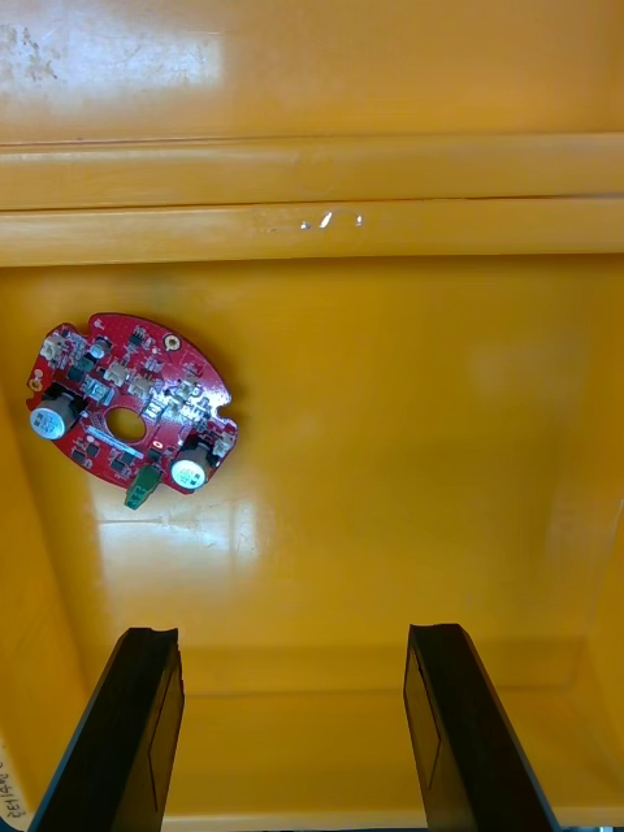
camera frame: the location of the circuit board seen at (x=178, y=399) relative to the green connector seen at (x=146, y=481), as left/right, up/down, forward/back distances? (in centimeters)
right 1.9, then up 3.7, then back 1.9
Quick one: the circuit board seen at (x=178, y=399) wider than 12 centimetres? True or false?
false
